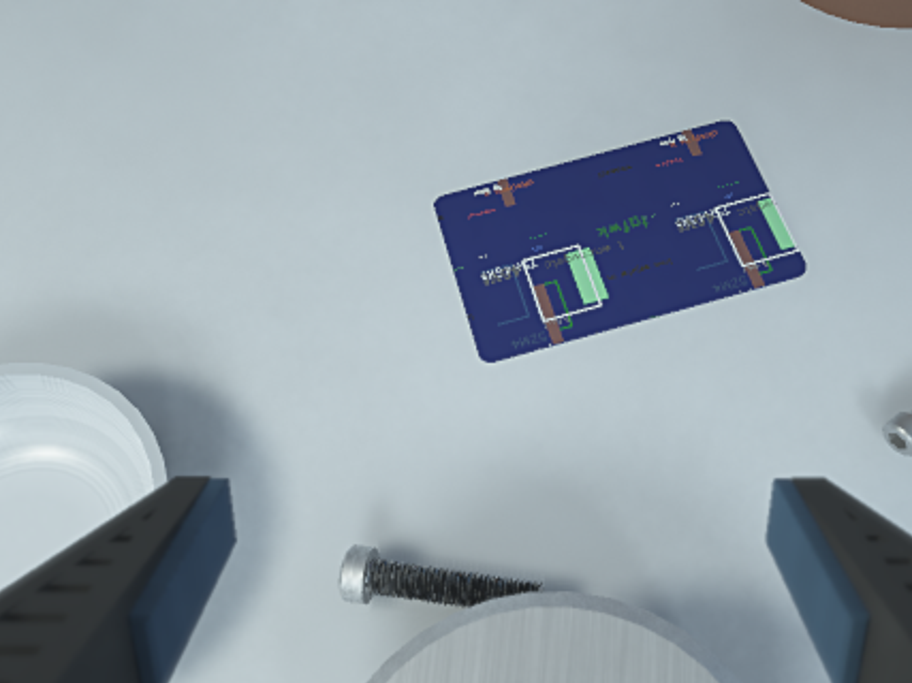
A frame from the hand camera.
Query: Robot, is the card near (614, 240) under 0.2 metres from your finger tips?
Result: yes
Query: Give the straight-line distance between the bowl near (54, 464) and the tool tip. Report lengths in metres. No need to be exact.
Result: approx. 0.16 metres
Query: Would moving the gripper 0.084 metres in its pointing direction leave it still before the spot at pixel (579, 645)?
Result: no
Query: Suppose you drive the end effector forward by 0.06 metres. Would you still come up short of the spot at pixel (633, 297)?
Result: yes
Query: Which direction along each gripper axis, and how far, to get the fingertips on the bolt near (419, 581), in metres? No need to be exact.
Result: left 0.02 metres, down 0.06 metres and forward 0.07 metres
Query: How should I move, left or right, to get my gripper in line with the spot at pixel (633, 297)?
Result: right
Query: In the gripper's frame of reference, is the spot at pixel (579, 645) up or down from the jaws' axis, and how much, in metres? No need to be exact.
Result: down 0.05 metres
